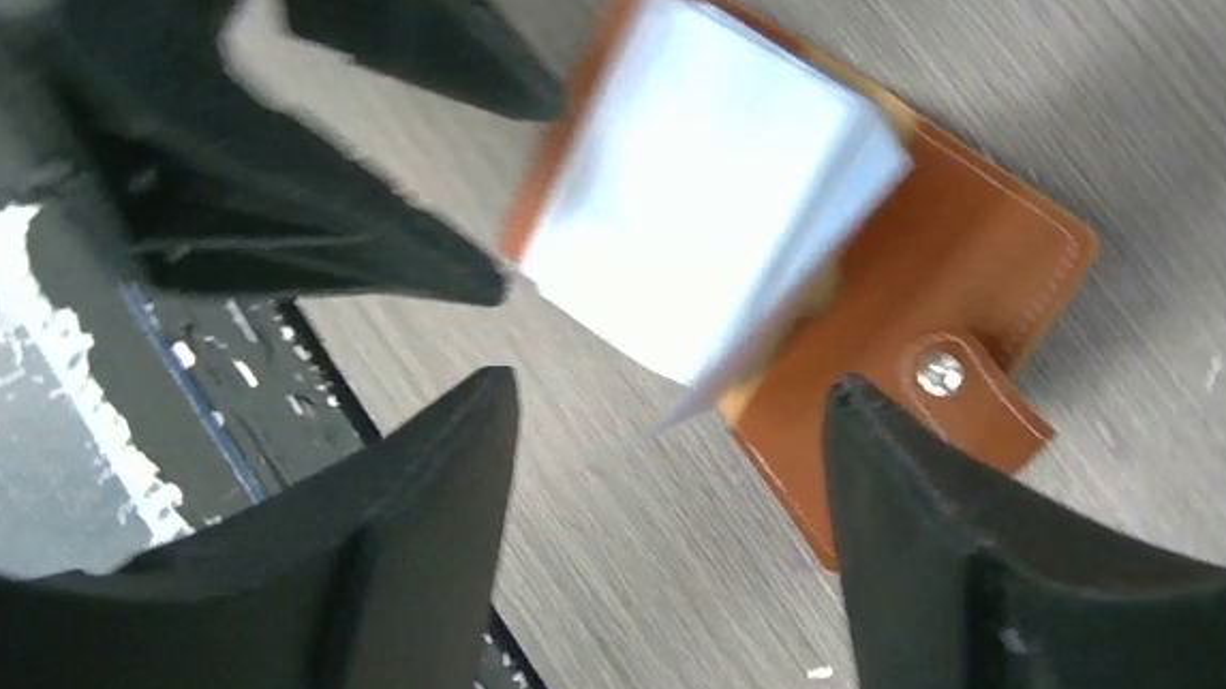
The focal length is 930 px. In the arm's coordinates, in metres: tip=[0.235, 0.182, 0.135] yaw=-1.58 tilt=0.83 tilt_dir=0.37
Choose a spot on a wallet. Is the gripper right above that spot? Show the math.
Wallet: at (942, 294)
Spot straight below the gripper: (816, 303)
Offset right in the image ≈ 0.033 m
Offset up in the image ≈ 0.003 m
Image right, in the arm's axes = (cos(yaw), sin(yaw)) = (cos(-1.58), sin(-1.58)) = (-0.009, -1.000)
Image up, in the arm's axes = (-sin(yaw), cos(yaw)) = (1.000, -0.009)
Move = offset right × image right + offset up × image up = 0.033 × (-0.009, -1.000) + 0.003 × (1.000, -0.009) = (0.003, -0.033) m
New position = tip + move = (0.235, 0.182) + (0.003, -0.033) = (0.238, 0.149) m
Distance to move = √(0.003² + (-0.033)²) = 0.033 m
Lined up (within 0.02 m)? 0.033 ≥ 0.02, so no
